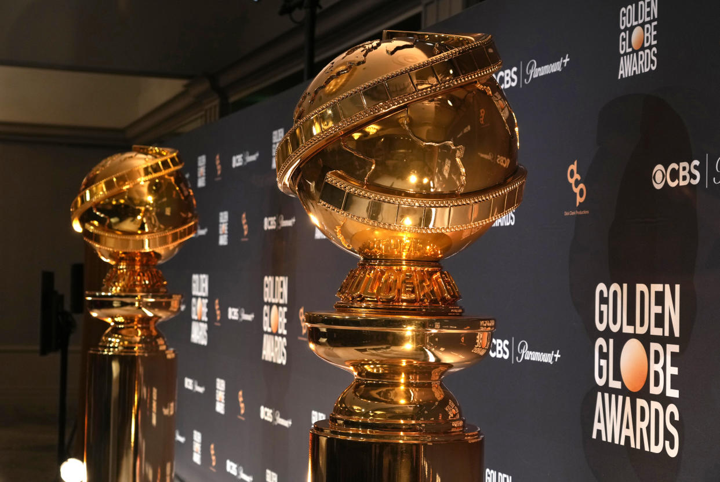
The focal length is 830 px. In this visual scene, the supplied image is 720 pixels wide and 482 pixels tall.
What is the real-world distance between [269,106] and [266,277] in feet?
2.71

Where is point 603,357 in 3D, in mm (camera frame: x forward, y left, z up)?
(1843, -543, -259)

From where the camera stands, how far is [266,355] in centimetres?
398

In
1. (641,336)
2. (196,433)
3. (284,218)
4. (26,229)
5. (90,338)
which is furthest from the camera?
(26,229)

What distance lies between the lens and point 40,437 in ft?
23.8

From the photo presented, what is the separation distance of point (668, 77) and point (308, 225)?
2.05 metres

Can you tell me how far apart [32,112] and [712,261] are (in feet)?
27.5

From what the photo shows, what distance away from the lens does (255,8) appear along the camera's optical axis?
5.23 m

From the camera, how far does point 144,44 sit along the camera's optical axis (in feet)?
19.6

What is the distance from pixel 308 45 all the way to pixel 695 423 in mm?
2713

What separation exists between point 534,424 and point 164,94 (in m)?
6.01

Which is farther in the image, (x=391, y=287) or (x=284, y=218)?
(x=284, y=218)

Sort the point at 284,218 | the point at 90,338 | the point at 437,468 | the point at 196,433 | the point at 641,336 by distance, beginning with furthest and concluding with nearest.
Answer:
the point at 90,338, the point at 196,433, the point at 284,218, the point at 641,336, the point at 437,468

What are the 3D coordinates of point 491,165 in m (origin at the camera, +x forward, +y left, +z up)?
(1.11, -0.18, 0.10)

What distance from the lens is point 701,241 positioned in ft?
5.24

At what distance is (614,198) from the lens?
6.00 feet

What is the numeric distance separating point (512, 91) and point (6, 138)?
8.13 m

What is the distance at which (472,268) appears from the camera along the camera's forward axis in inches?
94.0

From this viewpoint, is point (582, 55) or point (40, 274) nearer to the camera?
point (582, 55)

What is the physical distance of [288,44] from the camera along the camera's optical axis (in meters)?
5.21

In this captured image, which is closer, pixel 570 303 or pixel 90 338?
pixel 570 303

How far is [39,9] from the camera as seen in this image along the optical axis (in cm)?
562

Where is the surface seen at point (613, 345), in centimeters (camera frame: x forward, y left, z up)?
(181, -56, -23)
